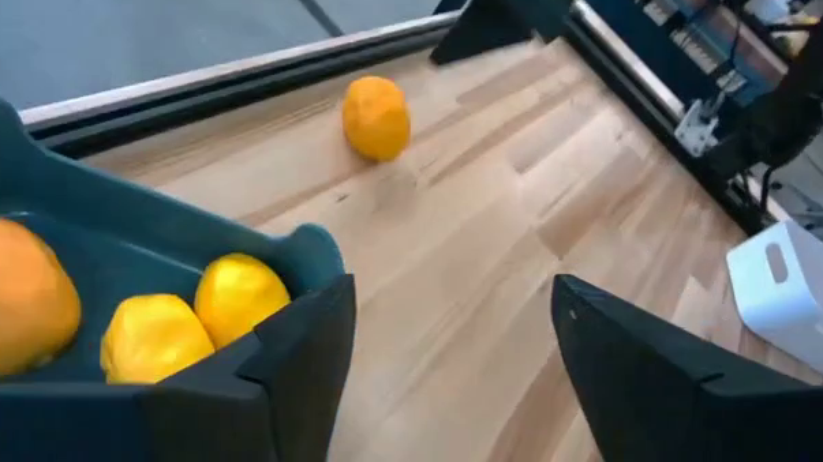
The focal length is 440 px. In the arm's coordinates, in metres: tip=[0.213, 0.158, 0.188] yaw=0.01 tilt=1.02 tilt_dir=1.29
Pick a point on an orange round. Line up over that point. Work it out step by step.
Orange round: pixel (19, 299)
Where the gripper would land: (294, 429)
Offset right in the picture ≈ -0.136 m
Offset up in the picture ≈ 0.033 m
Picture right, in the arm's axes = (cos(yaw), sin(yaw)) = (cos(0.01), sin(0.01)) = (1.000, 0.010)
Picture up, in the arm's axes = (-sin(yaw), cos(yaw)) = (-0.010, 1.000)
Move = offset right · picture right + offset up · picture up = -0.136 · (1.000, 0.010) + 0.033 · (-0.010, 1.000) = (-0.136, 0.032) m
Target = tip + move = (0.213, 0.158) + (-0.136, 0.032) = (0.077, 0.190) m
Distance to move = √((-0.136)² + 0.032²) = 0.140 m
Lined up before moving (within 0.02 m)? 0.140 ≥ 0.02, so no
